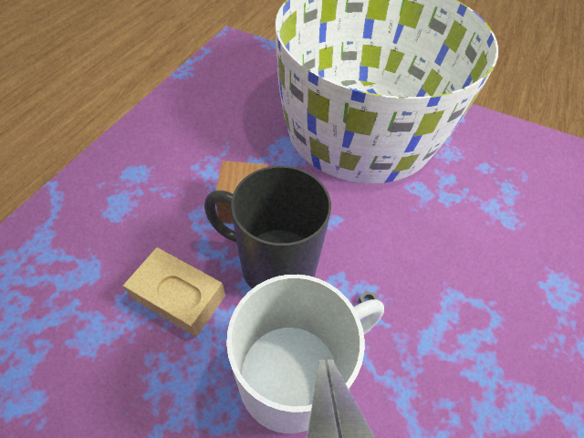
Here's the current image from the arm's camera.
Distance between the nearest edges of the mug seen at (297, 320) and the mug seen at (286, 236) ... 2.5 centimetres
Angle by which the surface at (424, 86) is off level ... 79°
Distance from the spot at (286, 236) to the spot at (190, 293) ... 11.5 centimetres
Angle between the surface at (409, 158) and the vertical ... 9°
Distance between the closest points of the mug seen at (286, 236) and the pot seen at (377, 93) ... 8.2 centimetres
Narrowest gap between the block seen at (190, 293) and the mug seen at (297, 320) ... 4.6 centimetres
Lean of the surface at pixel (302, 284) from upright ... 0°
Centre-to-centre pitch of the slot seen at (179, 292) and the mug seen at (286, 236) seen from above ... 10.0 centimetres
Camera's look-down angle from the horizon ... 55°
